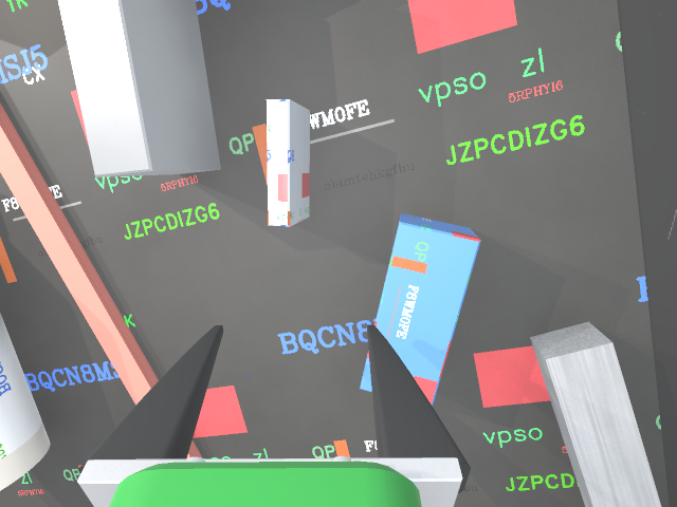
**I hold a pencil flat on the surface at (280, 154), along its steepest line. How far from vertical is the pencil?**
90 deg

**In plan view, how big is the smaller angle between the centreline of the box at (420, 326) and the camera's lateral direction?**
79 deg

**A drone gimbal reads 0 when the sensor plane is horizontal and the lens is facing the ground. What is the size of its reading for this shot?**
16 deg

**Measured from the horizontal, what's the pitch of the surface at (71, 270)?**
0 deg

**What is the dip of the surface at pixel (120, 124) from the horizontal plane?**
0 deg

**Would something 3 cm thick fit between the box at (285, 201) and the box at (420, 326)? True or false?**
true

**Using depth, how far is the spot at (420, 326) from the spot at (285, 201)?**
8 cm

